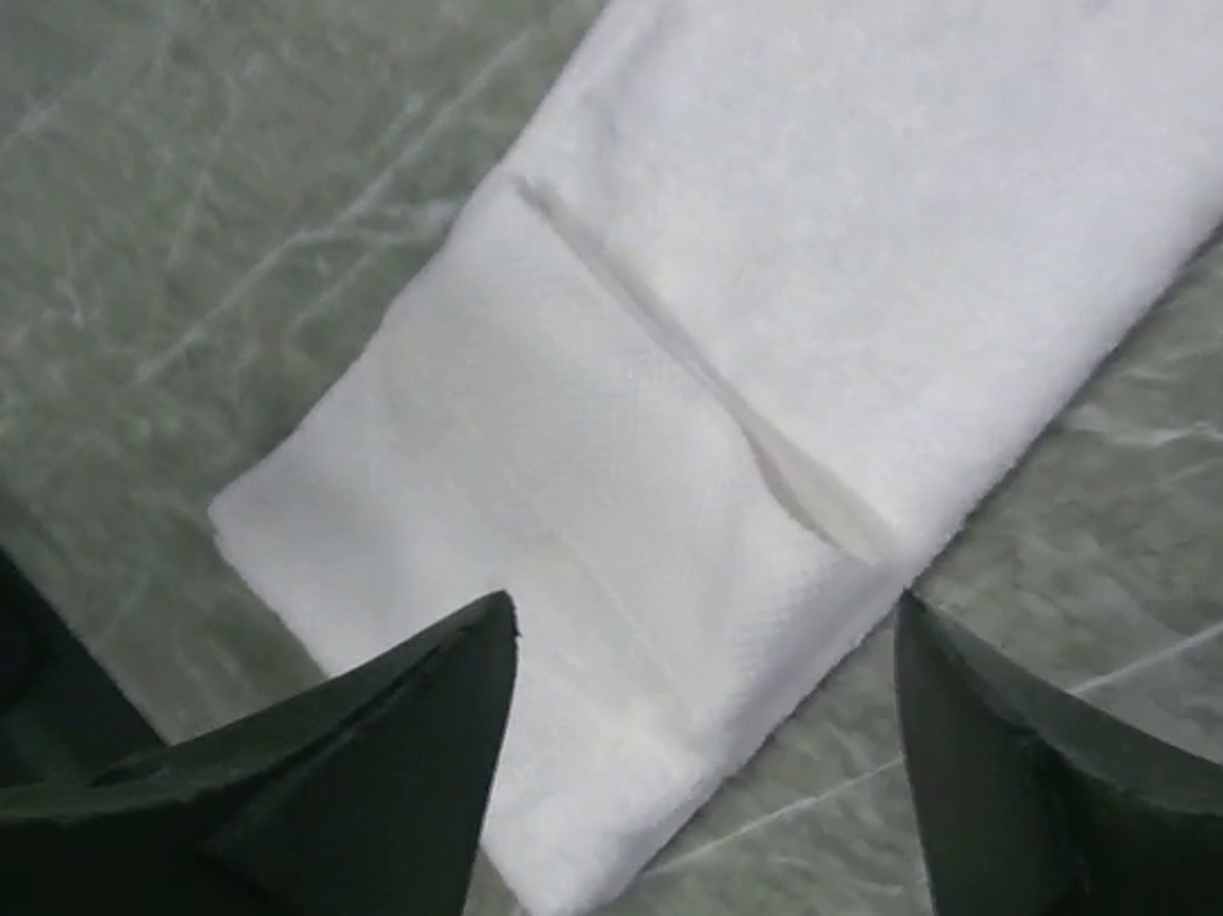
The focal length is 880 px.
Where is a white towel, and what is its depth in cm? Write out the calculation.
Location: (816, 231)
Edges: (558, 86), (1005, 469)
Size in the image = √((1005 - 558)² + (469 - 86)²) = 589 px
Physical size ≈ 19.8 cm
Depth = focal length · physical size / size in the image = 880 · 19.8 / 589 = 29.6 cm
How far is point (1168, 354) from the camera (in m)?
0.261
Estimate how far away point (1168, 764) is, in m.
0.081
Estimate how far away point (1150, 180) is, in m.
0.257
